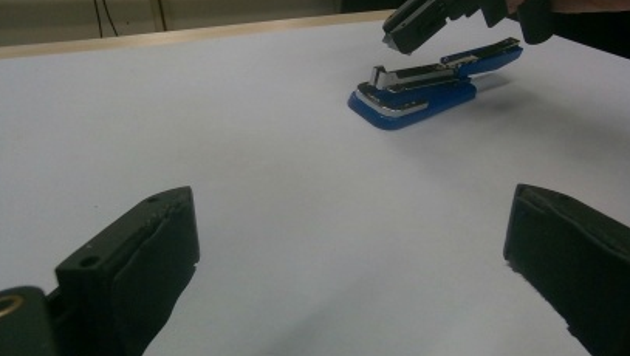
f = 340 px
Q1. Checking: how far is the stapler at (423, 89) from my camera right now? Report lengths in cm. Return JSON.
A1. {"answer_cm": 29.7}

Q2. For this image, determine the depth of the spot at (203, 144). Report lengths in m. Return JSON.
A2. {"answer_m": 0.238}

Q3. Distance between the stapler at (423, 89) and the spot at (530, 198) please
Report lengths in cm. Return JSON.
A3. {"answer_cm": 23.4}

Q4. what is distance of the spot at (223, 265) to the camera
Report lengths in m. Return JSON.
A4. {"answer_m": 0.167}

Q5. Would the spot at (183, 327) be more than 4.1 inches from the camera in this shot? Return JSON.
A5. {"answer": true}

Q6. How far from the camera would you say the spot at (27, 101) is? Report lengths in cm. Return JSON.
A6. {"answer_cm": 25.6}

